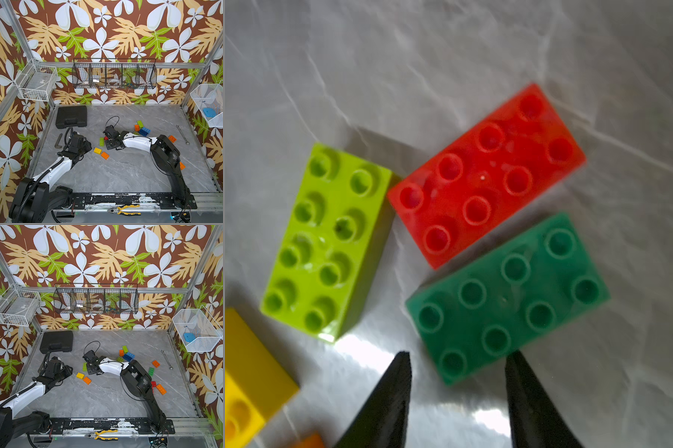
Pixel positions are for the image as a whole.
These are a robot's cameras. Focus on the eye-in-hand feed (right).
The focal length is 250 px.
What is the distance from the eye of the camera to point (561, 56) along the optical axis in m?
0.103

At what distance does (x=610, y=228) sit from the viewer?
0.101 metres

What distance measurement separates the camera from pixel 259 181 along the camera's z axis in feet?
0.383

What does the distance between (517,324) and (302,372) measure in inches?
3.92

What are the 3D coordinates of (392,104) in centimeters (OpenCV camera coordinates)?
(-2.5, -4.8, 11.0)

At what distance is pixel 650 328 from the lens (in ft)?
0.325

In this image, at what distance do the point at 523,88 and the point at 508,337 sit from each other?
91 mm

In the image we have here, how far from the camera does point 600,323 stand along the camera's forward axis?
0.101 m

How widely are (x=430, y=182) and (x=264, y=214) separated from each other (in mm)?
83

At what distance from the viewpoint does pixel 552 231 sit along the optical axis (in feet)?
0.267

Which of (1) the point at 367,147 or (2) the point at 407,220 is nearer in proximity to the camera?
(2) the point at 407,220

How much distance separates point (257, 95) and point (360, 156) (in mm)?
57

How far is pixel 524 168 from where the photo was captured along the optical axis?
0.085m

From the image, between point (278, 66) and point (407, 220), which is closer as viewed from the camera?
point (407, 220)

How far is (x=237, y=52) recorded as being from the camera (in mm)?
118

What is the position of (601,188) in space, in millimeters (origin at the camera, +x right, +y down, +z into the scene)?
(62, -14, 101)

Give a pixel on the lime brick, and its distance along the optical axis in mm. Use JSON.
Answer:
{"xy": [328, 240], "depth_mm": 93}
